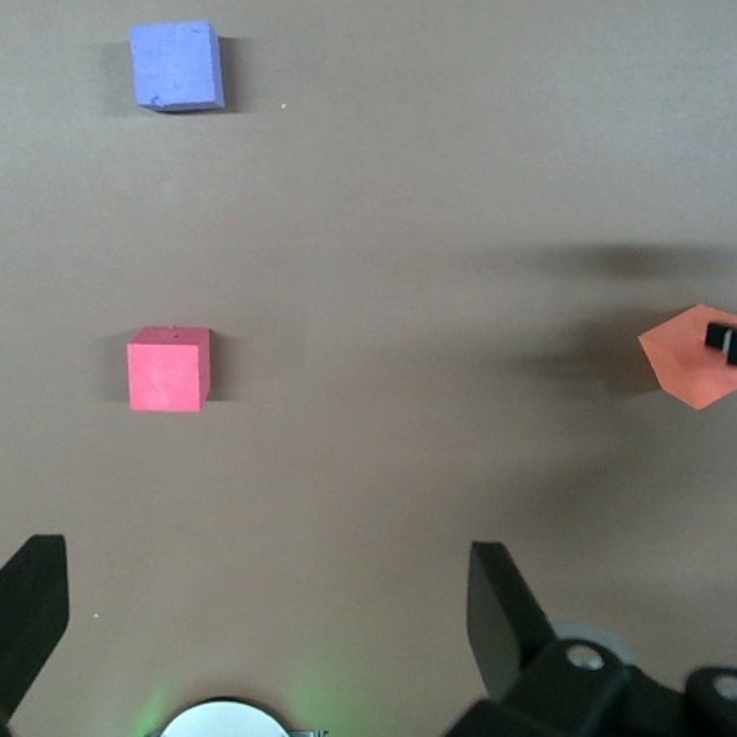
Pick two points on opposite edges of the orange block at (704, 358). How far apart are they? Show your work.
True size ≈ 8.2 cm
Edge pixels: (681, 313), (723, 396)
Apparent size = √((723 - 681)² + (396 - 313)²) = 93 px
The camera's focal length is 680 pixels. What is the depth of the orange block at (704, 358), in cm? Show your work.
Distance = focal length × true size / apparent size = 680 × 8.2 / 93 = 60.0 cm
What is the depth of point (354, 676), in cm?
70.2
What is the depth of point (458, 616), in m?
0.687
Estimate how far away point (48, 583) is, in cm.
14.0
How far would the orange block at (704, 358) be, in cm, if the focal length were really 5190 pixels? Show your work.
Distance = focal length × true size / apparent size = 5190 × 8.2 / 93 = 457.6 cm
